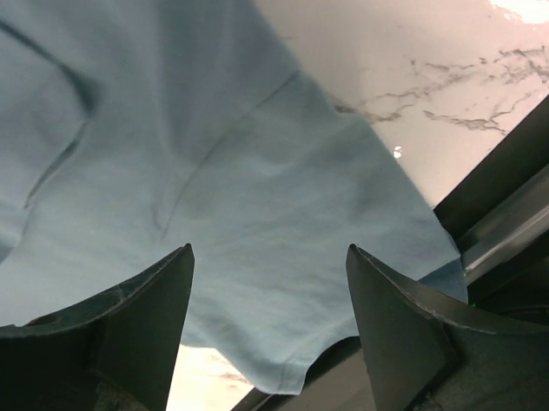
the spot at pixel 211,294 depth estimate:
21.9 centimeters
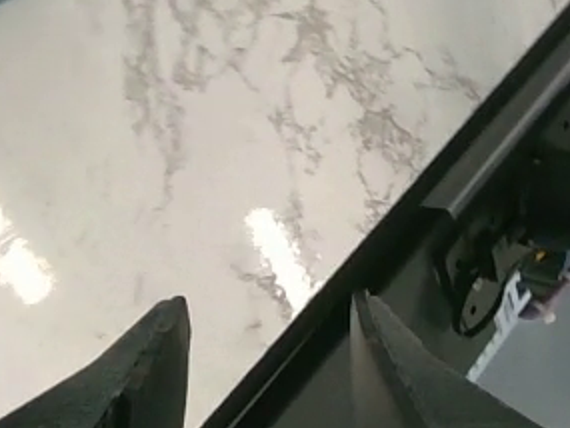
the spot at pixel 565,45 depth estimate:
53.2 centimeters
